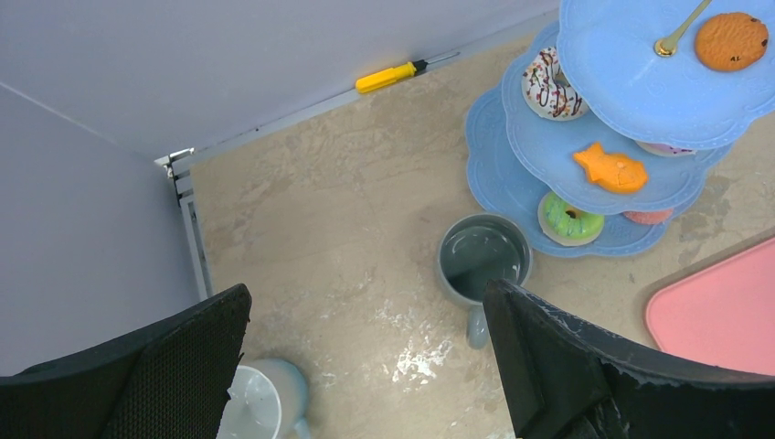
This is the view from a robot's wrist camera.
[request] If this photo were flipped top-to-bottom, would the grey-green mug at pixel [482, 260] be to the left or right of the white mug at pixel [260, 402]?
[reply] right
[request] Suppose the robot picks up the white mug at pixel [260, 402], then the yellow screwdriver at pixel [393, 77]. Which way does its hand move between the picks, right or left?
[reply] right
